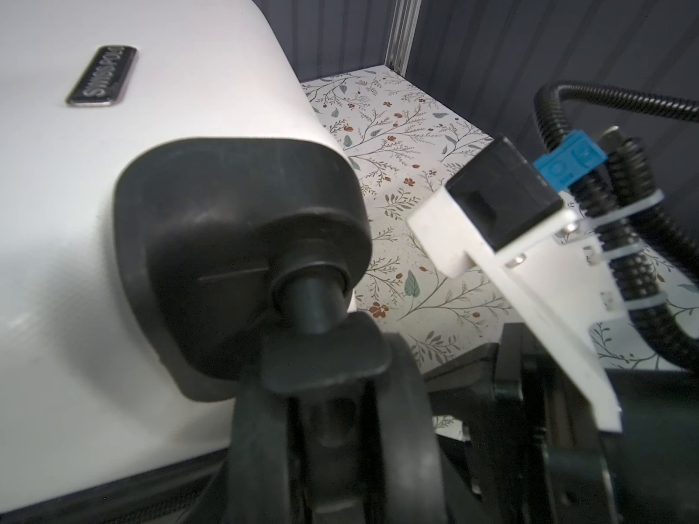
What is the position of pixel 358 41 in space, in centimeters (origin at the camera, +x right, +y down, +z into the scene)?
(1.7, -44.5, 63.5)

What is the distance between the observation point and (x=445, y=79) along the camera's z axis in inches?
25.02

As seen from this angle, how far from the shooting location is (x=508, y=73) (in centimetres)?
53.2

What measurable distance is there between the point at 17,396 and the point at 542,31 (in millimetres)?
662

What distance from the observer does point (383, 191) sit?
1.360 ft

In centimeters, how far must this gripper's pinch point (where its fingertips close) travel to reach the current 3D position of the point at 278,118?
9.6

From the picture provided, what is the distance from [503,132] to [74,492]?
27.14 inches

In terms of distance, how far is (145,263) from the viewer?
0.063 meters

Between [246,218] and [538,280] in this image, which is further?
[538,280]

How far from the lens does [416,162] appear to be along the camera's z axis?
0.462m

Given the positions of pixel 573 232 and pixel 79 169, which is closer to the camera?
pixel 79 169

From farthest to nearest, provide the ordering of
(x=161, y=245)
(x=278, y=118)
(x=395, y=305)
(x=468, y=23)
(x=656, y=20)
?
1. (x=468, y=23)
2. (x=656, y=20)
3. (x=395, y=305)
4. (x=278, y=118)
5. (x=161, y=245)

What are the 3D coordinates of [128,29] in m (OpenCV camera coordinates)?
(-0.098, -0.096, 0.125)

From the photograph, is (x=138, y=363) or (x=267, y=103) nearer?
(x=138, y=363)

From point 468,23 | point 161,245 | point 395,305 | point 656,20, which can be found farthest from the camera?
point 468,23

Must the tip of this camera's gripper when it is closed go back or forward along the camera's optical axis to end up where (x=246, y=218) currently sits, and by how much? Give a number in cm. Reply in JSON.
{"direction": "back", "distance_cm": 2.8}

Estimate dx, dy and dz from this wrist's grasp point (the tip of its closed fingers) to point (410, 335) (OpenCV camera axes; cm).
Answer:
(6.5, 1.7, 20.1)

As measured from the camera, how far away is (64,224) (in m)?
0.068

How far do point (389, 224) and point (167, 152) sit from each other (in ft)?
1.067

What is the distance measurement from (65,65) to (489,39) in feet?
2.082

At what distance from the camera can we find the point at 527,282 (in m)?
0.104

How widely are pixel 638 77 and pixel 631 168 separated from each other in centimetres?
47.8

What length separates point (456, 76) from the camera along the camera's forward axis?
2.014 feet

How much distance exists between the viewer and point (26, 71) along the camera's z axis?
0.098 metres

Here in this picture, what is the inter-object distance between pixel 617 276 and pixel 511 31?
0.577 metres

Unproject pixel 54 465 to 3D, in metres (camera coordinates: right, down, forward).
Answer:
(-0.086, 0.055, 0.081)

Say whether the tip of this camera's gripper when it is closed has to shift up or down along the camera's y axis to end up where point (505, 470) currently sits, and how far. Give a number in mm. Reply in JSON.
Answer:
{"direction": "down", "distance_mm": 22}
